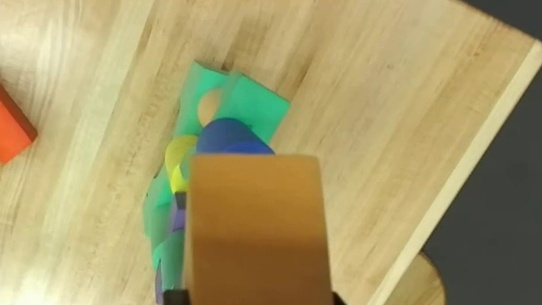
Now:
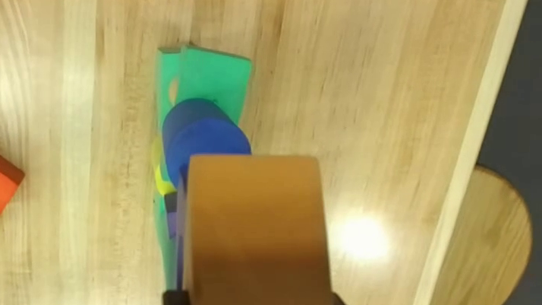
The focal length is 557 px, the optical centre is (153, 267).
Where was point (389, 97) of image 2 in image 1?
[373, 167]
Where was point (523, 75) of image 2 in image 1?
[470, 181]
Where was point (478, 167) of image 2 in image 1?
[417, 249]
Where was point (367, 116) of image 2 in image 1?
[350, 177]
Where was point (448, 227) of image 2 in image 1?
[386, 291]
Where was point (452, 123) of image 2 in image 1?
[415, 205]
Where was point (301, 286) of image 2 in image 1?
moved
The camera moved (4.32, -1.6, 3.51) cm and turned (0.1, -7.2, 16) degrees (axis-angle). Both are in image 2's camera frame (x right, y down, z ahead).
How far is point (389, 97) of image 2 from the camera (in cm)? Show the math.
Match in image 1: (373, 167)
Lens distortion: small
Without the rotation = (373, 167) rotated by (-0.1, 7.2, -16) degrees = (418, 92)
Shift in x = 418 - 389 = 29 px
Pixels from centre = 418 - 153 = 265 px
Depth = (focal length × move right - pixels from centre × move ahead) / shift = (557 × 4.32 - 265 × 3.51) / 29 = (2406.24 - 930.15) / 29 = 1476.09 / 29 = 50.9 cm
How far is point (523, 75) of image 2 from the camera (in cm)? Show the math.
Match in image 1: (470, 181)
Lens distortion: small
Without the rotation = (470, 181) rotated by (-0.1, 7.2, -16) degrees = (529, 74)
Shift in x = 529 - 523 = 6 px, too small to triangulate
Depth ≈ 153.1 cm
